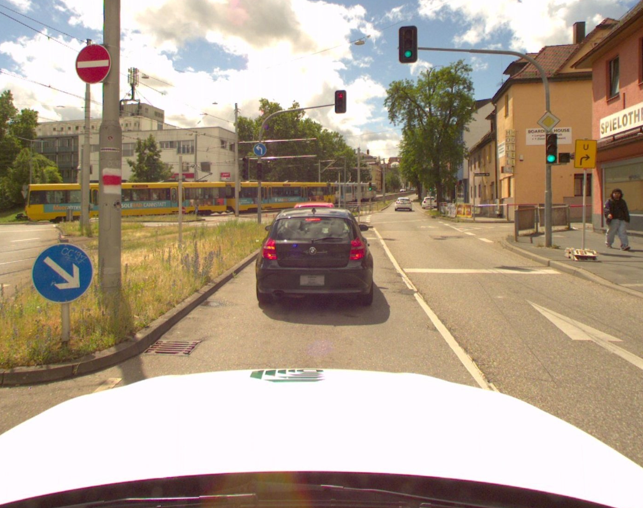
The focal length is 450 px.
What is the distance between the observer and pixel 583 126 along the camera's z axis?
27456 millimetres

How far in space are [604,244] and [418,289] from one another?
28.9ft

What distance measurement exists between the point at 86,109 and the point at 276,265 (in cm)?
2276

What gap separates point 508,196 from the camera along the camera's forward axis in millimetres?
30343

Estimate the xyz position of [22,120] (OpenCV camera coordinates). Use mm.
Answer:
(-50695, -22125, 69432)

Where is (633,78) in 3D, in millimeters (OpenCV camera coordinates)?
(9447, -5364, 14152)

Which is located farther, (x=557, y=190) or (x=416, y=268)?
(x=557, y=190)

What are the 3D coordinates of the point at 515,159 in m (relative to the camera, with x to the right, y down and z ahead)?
(11.65, -5.78, 28.05)

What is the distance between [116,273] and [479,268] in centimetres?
744

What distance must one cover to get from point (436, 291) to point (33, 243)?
16.3 m

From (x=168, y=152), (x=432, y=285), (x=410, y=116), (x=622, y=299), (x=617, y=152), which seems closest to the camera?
(x=622, y=299)

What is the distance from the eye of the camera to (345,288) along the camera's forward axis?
245 inches

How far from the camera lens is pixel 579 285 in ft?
27.2

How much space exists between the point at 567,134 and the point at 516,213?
1654 centimetres

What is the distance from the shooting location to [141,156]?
60693mm

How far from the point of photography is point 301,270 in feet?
20.3

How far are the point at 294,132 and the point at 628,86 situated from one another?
62.6 m

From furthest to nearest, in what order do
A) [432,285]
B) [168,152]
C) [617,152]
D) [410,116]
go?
[168,152]
[410,116]
[617,152]
[432,285]

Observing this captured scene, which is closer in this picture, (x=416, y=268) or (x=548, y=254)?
(x=416, y=268)

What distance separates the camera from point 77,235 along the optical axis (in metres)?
19.9

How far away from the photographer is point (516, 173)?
28.4 meters

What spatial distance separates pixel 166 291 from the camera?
6663mm
